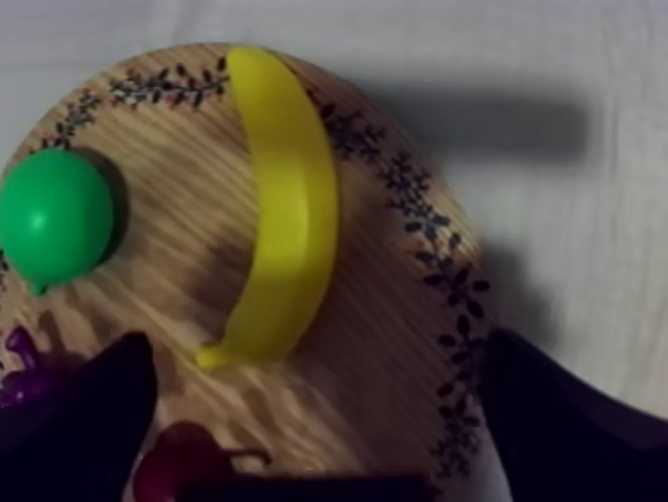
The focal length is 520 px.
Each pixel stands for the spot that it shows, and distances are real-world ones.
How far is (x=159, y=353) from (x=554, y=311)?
0.194m

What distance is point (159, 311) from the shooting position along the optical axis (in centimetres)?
25.2

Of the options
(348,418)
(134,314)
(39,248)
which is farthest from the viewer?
(134,314)

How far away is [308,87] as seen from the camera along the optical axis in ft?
0.741

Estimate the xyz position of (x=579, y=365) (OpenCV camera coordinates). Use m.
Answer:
(0.115, 0.053, 0.219)

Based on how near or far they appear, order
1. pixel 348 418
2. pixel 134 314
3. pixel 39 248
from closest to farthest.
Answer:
pixel 39 248 → pixel 348 418 → pixel 134 314

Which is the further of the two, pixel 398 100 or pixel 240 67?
pixel 398 100

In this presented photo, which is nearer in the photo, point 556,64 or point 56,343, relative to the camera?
point 556,64

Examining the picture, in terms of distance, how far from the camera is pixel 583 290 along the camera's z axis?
0.717 ft

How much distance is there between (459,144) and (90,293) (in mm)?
205

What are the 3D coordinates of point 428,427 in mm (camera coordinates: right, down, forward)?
(42, 79, 220)

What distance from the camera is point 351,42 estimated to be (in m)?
0.236

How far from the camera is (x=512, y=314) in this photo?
22.4 cm

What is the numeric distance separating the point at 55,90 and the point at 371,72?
0.616 ft

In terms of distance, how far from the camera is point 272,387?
0.790ft

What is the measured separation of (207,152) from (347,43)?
8.6cm

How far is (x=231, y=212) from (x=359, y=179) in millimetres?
64

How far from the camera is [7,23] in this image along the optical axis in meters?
0.276

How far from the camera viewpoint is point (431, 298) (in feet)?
0.717

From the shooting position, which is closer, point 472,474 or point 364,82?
point 472,474

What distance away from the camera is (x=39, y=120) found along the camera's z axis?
0.255 m

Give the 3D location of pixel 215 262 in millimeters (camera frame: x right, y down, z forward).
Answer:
(-57, 5, 245)

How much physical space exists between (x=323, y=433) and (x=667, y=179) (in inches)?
8.12
